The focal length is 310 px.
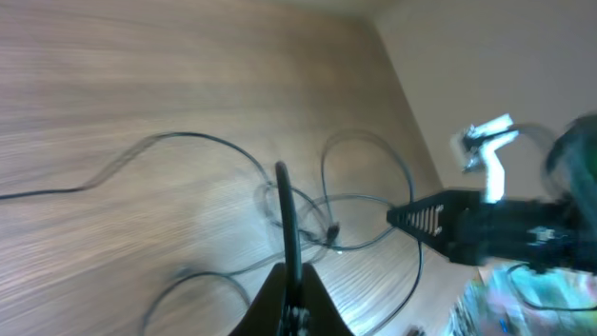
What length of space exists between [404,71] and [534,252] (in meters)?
0.75

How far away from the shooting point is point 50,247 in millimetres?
289

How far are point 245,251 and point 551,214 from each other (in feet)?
1.10

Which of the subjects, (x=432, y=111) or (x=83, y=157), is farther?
(x=432, y=111)

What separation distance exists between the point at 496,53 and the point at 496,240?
660 millimetres

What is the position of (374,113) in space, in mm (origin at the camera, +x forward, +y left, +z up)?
(763, -188, 134)

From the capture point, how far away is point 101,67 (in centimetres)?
36.9

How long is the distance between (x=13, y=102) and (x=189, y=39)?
0.788ft

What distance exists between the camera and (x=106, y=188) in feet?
1.10

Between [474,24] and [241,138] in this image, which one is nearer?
[241,138]

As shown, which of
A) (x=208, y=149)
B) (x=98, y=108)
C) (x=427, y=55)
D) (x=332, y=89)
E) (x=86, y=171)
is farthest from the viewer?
(x=427, y=55)

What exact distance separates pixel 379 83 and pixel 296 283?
0.82 m

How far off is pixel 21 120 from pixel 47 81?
0.05m

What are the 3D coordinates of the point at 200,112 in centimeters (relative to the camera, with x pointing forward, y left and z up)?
(44.1, 14.0, 7.9)

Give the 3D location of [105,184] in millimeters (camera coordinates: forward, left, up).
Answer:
(335, 212, -18)

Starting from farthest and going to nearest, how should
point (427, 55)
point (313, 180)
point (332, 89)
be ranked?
point (427, 55)
point (332, 89)
point (313, 180)

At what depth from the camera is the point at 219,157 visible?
43.9 centimetres

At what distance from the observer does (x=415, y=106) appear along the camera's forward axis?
35.34 inches

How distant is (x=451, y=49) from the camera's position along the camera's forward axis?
80.4 cm

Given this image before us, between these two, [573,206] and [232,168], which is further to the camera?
[232,168]

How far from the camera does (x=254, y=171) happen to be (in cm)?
47.2

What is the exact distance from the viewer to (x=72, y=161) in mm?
321

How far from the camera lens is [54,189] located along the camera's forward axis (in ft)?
1.00
